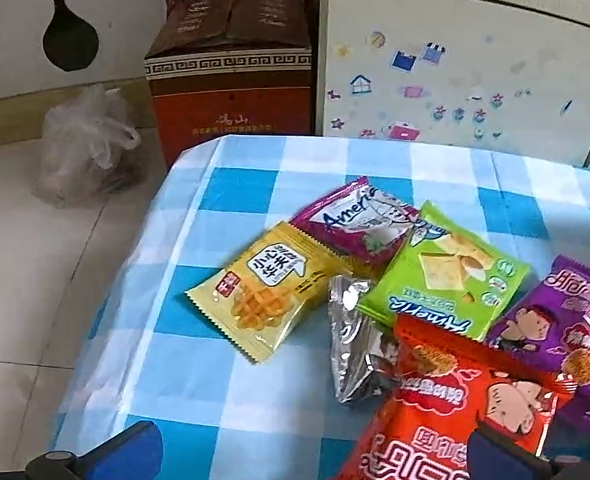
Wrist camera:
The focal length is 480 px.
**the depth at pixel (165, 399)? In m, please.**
Close to 0.244 metres.

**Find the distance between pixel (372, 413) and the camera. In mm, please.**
237 millimetres from the camera.

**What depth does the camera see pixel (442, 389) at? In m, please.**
Maybe 0.188 metres.

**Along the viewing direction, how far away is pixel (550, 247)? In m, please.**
I'd estimate 0.321 metres.

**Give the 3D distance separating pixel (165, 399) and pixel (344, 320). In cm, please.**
Around 10.8 centimetres.

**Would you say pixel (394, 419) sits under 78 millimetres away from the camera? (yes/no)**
No.

